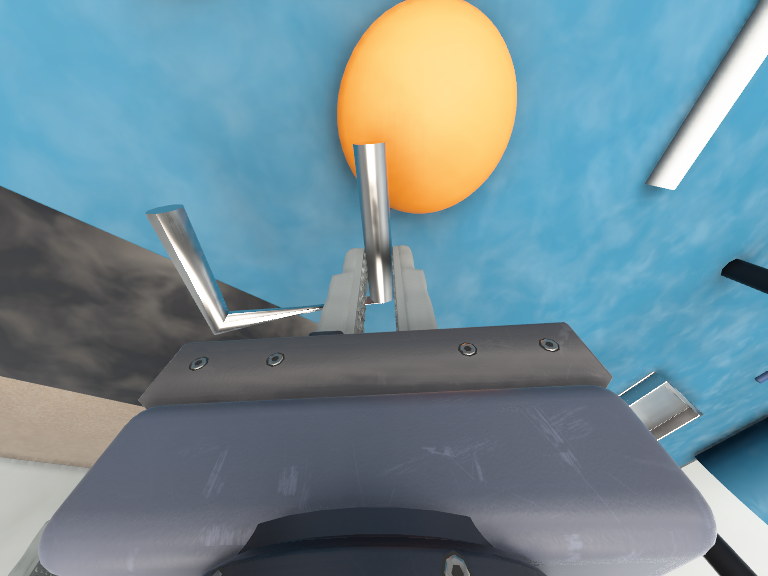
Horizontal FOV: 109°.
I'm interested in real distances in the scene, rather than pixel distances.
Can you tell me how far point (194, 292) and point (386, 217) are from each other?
4.34 inches

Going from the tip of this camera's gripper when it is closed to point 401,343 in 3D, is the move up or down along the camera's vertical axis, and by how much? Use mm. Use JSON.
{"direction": "down", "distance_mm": 31}

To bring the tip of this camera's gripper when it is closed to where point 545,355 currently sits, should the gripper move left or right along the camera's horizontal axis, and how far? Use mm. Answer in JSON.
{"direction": "right", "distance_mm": 42}

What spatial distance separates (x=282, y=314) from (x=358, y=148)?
104 millimetres

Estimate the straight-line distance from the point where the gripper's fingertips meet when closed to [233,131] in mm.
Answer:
135

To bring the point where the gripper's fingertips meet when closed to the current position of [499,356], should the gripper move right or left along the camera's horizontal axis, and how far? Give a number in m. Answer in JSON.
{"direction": "right", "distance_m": 0.031}

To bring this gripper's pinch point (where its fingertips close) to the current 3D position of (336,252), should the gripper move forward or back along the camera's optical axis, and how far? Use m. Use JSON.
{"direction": "forward", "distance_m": 0.080}

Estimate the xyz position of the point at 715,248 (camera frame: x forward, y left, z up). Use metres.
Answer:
(0.325, -0.394, 0.047)

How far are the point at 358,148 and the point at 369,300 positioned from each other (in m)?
0.088

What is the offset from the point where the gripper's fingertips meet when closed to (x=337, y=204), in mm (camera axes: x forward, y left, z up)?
(59, 35, 52)

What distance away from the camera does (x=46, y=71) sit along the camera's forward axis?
0.155 m

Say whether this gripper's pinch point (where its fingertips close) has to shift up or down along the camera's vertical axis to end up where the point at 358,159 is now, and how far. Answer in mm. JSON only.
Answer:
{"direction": "up", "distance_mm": 45}

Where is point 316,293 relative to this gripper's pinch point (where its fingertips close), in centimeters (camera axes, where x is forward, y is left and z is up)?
(9.9, 6.2, -2.1)

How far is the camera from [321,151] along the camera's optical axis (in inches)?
7.87

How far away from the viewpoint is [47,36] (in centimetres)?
14.8

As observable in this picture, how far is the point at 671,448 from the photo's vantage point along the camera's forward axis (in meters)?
0.663

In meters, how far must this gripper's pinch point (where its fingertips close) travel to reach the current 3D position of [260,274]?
0.132

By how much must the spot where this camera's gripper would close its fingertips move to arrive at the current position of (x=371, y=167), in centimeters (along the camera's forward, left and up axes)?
(-3.4, 0.3, 4.1)

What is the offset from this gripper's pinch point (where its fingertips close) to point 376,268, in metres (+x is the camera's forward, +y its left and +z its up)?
(-0.003, 0.002, -0.004)

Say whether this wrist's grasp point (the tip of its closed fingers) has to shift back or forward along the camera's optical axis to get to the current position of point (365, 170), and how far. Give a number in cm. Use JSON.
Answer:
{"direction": "back", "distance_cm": 3.3}
